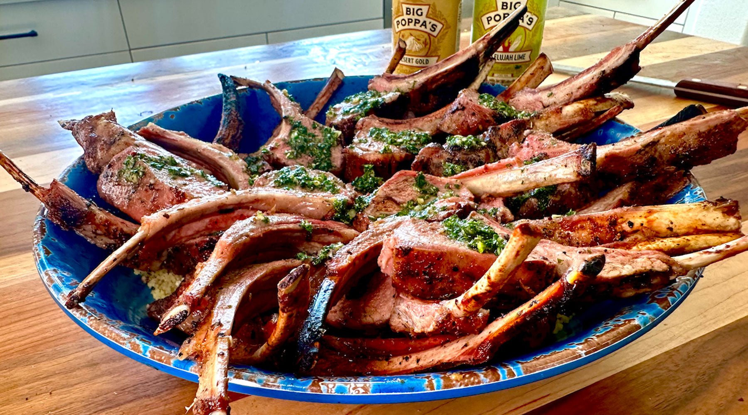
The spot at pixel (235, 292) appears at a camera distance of 352 mm.
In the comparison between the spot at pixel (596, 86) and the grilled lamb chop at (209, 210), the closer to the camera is the grilled lamb chop at (209, 210).
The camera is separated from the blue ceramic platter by 323 mm.
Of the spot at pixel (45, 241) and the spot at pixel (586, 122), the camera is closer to the spot at pixel (45, 241).
